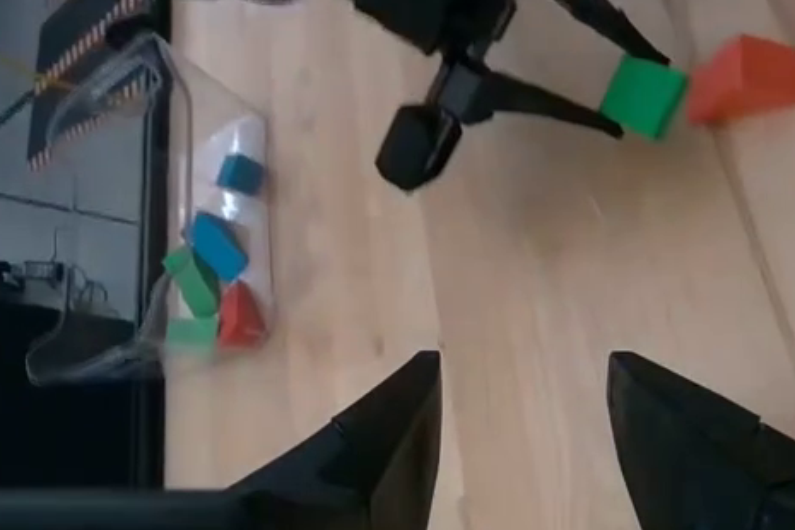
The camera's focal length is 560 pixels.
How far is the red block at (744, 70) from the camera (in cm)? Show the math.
Physical size ≈ 3.8 cm
Opposite edges: (738, 36), (753, 113)
Size in the image = sqrt((753 - 738)^2 + (113 - 36)^2) = 78 px
Depth = focal length * physical size / size in the image = 560 * 3.8 / 78 = 27.3 cm
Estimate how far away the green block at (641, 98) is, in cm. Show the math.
Physical size ≈ 3.1 cm
Opposite edges: (629, 129), (657, 63)
Size in the image = sqrt((657 - 629)^2 + (129 - 63)^2) = 72 px
Depth = focal length * physical size / size in the image = 560 * 3.1 / 72 = 24.1 cm
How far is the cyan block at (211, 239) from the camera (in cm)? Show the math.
Physical size ≈ 6.1 cm
Opposite edges: (193, 220), (241, 269)
Size in the image = sqrt((241 - 193)^2 + (269 - 220)^2) = 69 px
Depth = focal length * physical size / size in the image = 560 * 6.1 / 69 = 49.5 cm
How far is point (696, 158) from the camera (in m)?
0.300
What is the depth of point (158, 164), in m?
0.570
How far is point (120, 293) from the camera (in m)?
0.526
